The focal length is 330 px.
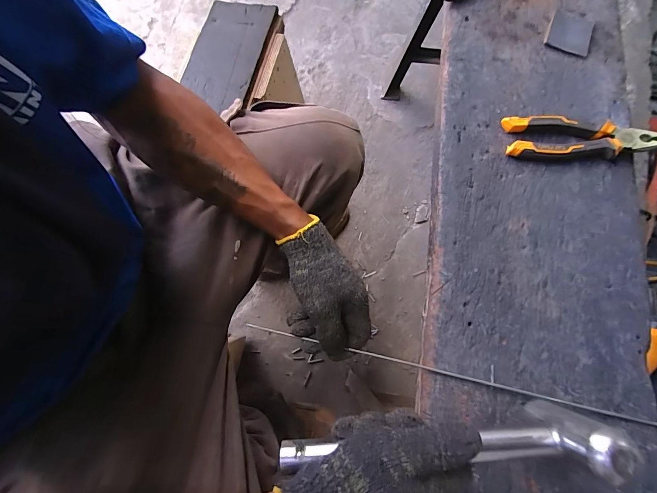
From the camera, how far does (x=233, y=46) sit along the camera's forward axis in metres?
0.607

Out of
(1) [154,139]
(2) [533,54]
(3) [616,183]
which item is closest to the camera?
(1) [154,139]

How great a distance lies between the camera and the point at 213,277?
0.366 meters

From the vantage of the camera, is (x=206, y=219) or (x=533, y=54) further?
(x=533, y=54)

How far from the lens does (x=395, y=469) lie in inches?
9.56

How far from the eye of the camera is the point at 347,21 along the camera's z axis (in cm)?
98.7

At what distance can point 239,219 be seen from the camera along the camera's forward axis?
1.234 feet

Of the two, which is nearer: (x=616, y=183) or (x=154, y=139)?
(x=154, y=139)

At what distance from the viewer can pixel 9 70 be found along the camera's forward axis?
0.622ft

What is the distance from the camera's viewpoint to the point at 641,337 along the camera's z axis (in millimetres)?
376

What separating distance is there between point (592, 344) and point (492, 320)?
108mm

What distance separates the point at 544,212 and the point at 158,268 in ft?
1.518

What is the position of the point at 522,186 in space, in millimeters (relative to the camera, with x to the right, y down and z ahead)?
(246, -77, 420)

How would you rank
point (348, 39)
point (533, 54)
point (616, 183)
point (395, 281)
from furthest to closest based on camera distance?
point (348, 39), point (395, 281), point (533, 54), point (616, 183)

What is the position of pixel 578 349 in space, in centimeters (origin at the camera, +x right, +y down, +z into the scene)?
(27.6, 11.3, 37.2)

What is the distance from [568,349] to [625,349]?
0.064 meters

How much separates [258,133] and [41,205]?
21.7 cm

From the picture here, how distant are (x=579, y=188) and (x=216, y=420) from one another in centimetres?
49.8

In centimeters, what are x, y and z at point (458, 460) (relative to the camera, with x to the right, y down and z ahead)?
(9.8, 16.1, 25.6)

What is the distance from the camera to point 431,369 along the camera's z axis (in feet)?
1.219

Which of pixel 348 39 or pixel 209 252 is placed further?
pixel 348 39

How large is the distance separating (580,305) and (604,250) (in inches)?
2.99

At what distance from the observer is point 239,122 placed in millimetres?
369
